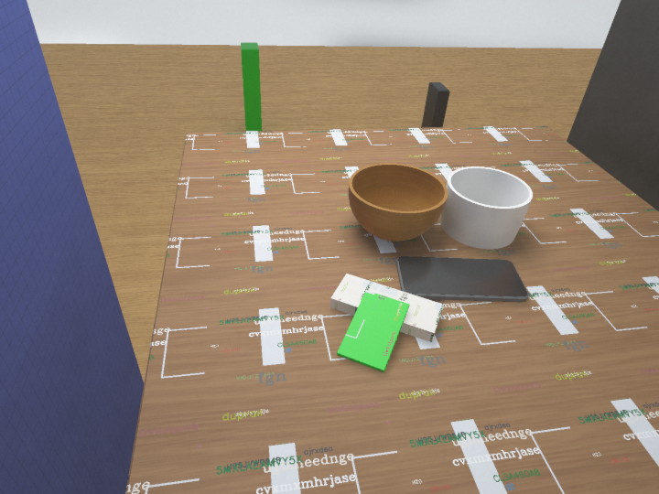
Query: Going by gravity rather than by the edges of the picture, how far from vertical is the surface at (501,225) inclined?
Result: 3°
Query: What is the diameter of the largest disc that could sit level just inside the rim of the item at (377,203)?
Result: 12.2cm
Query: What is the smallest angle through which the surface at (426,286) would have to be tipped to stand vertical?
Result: 90°
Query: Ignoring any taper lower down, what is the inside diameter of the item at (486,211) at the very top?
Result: 10.3cm
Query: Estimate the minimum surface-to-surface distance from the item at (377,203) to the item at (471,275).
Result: 2.4cm
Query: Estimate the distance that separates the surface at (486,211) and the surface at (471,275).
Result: 8.6cm
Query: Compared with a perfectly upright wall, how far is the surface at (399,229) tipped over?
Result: 15°
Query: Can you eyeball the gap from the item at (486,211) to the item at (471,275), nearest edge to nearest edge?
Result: 2.9cm
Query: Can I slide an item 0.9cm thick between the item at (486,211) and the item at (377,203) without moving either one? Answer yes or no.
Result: no
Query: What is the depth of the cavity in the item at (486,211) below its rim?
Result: 6.5cm
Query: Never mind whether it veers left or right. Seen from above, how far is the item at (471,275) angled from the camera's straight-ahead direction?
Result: 87°
